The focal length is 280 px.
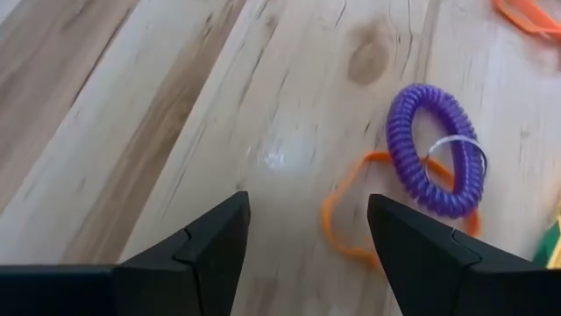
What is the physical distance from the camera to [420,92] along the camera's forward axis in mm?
115

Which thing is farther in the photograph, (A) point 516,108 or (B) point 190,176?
(A) point 516,108

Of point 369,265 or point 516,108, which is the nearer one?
point 369,265

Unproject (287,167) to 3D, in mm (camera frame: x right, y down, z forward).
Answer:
(2, 3, 108)

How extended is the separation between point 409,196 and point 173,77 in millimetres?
104

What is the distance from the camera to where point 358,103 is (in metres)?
0.118

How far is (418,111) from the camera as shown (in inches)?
4.74

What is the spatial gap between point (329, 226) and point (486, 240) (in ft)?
0.210

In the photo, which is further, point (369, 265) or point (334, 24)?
point (334, 24)

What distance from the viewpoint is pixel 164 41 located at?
0.373ft

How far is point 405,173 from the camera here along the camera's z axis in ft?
0.337

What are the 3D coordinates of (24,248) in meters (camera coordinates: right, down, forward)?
(-0.083, 0.029, 0.091)

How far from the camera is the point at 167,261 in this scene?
59mm

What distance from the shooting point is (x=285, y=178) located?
0.107 meters

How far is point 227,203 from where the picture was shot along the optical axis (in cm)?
9.4

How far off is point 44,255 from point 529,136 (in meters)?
0.194

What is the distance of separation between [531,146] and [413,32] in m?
0.072
